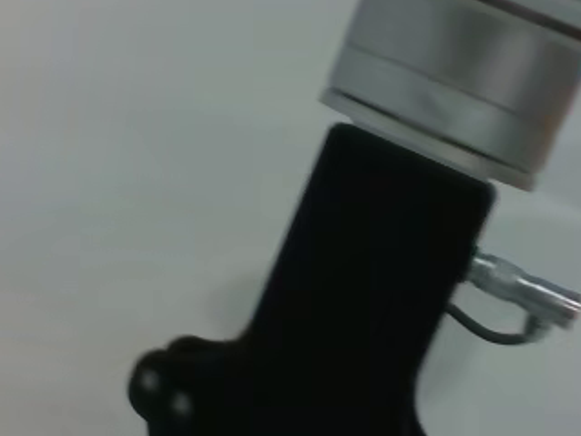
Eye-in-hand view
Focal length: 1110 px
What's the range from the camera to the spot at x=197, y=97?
Around 63.4cm.

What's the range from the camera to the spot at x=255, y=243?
Around 50.6cm.

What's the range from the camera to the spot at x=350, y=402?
Around 24.5cm.

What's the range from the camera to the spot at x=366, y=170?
Around 23.4cm.

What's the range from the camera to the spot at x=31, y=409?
Around 39.5cm.

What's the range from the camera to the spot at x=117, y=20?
Around 71.9cm.

